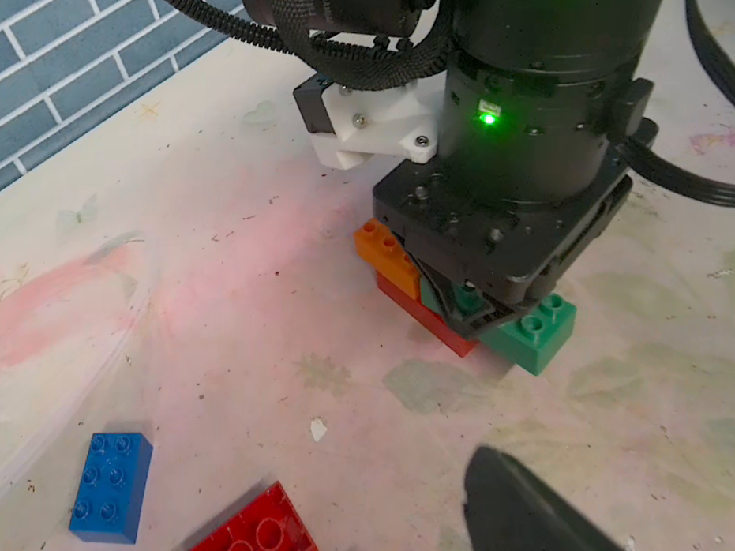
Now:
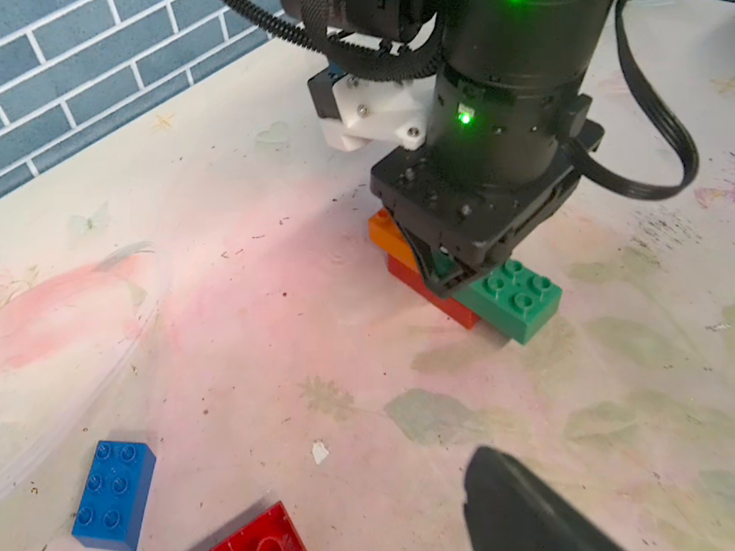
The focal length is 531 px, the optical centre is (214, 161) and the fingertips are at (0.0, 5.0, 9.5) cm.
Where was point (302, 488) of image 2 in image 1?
[301, 466]
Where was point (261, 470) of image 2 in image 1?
[259, 451]
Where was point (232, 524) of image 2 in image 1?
[231, 508]
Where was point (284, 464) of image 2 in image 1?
[282, 444]
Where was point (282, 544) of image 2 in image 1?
[282, 525]
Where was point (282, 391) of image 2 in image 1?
[277, 370]
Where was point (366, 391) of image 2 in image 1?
[363, 365]
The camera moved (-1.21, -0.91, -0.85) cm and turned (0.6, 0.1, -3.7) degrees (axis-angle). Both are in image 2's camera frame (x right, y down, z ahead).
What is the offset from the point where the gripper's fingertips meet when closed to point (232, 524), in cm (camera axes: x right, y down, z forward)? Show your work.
Match in image 1: (231, 508)
Lens distortion: small, but non-square pixels can throw off triangulation
Estimated depth ≈ 28.5 cm
Right of the camera ≈ 1.0 cm
Down from the camera ≈ 18.1 cm
From the fingertips = (right, down, depth) − fingertips = (1.0, 18.1, 28.5) − (0.0, 5.0, 9.5) = (1.0, 13.1, 19.0) cm
Would closing now pinch that exact spot? no
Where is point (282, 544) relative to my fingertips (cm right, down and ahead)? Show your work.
Match in image 1: (282, 525)
Lens distortion: small
Without the rotation = (282, 525) rotated by (-0.6, -0.1, 3.7) degrees = (258, 537)
Shift in x = 258 − 282 = -24 px
Pixels from centre = 258 − 214 = 44 px
Depth = (focal length × move right − pixels from centre × move ahead) ÷ shift = (531 × (-1.21) − 44 × (-0.85)) ÷ (-24) = (-642.51 − (-37.4)) ÷ (-24) = -605.11 ÷ (-24) = 25.2 cm
Right of the camera ≈ 3.2 cm
Down from the camera ≈ 16.9 cm
From the fingertips = (right, down, depth) − fingertips = (3.2, 16.9, 25.2) − (0.0, 5.0, 9.5) = (3.2, 11.9, 15.7) cm
Would closing now pinch that exact spot? no
